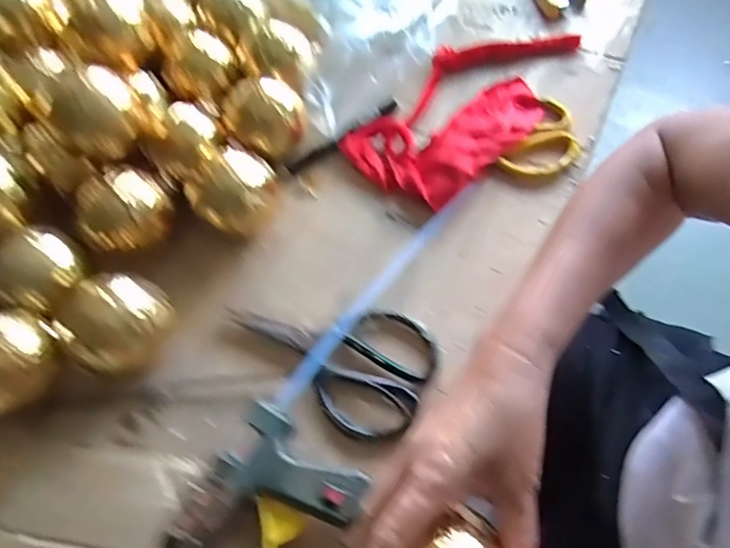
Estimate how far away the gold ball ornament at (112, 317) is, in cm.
43.5
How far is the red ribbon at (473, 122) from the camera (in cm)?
56.8
